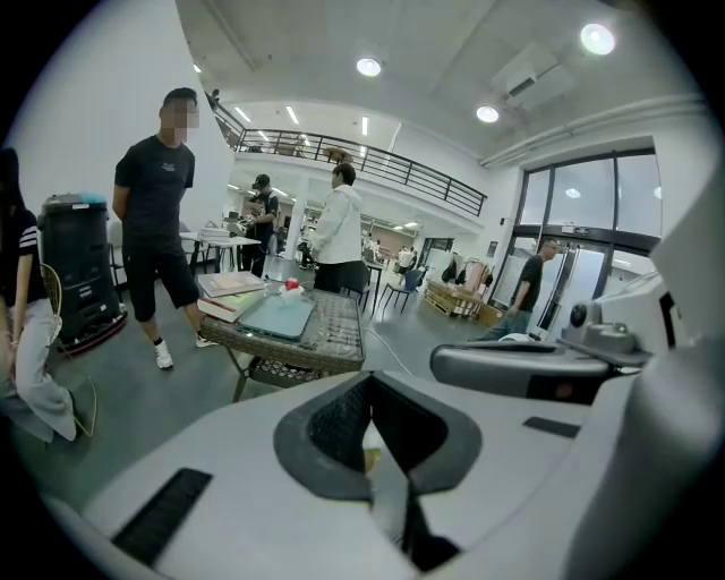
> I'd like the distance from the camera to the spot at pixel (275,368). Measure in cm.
Approx. 75.0 centimeters.
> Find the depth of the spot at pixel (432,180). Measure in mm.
Approx. 4111 millimeters.
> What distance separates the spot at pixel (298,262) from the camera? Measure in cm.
Approx. 437.7 centimeters.
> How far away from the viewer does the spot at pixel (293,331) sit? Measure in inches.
Approx. 22.8 inches.
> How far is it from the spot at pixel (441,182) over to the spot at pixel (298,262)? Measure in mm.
Approx. 4550 millimeters.
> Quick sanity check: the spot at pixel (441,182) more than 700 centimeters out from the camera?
No.
